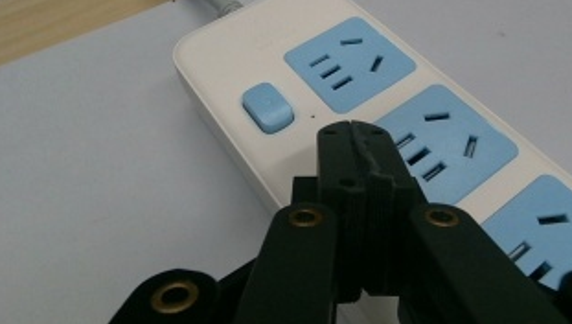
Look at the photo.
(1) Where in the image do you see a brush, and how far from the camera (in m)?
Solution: No brush in view, so I can't say.
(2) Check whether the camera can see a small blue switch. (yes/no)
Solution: yes
